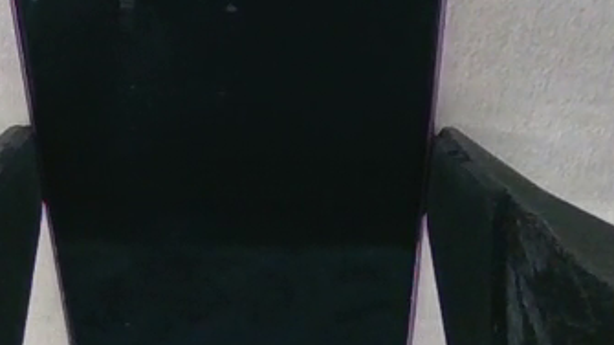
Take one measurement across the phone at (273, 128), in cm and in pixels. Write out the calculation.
Real size ≈ 7.2 cm
Opposite edges: (33, 128), (431, 128)
Size in the image = 431 − 33 = 398 px
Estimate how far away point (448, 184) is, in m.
0.13
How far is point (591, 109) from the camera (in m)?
0.15
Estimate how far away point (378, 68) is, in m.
0.14
